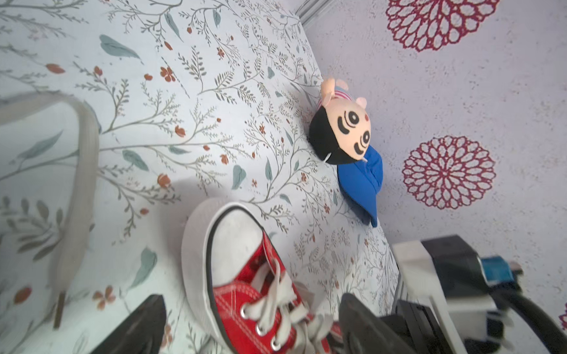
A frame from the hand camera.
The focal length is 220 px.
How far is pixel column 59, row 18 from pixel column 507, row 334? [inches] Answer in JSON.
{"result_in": 14}
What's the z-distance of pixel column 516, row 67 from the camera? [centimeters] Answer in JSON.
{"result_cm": 50}
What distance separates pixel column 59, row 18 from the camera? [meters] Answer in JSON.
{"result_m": 0.15}
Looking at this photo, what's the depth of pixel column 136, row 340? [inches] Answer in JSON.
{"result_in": 3}
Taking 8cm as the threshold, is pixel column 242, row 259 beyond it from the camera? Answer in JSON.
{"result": true}
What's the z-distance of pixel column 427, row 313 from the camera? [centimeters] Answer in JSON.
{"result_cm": 18}
